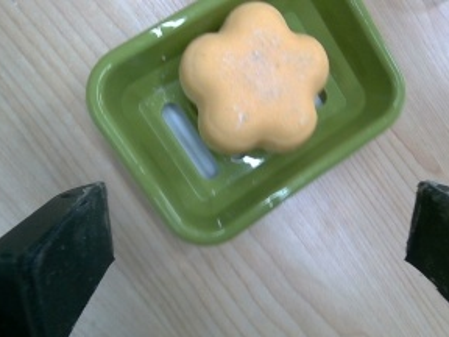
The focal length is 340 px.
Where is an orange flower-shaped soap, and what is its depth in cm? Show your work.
Pixel: (254, 77)
Opposite edges: (201, 127), (315, 41)
Span in the image = √((315 − 201)² + (127 − 41)²) = 143 px
True span ≈ 5.5 cm
Distance from the camera = focal length × true span ÷ span in the image = 340 × 5.5 ÷ 143 = 13.1 cm
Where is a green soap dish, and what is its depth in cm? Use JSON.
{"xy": [137, 109], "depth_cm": 14.9}
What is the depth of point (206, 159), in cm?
15.5
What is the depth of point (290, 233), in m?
0.184
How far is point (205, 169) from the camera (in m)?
0.156
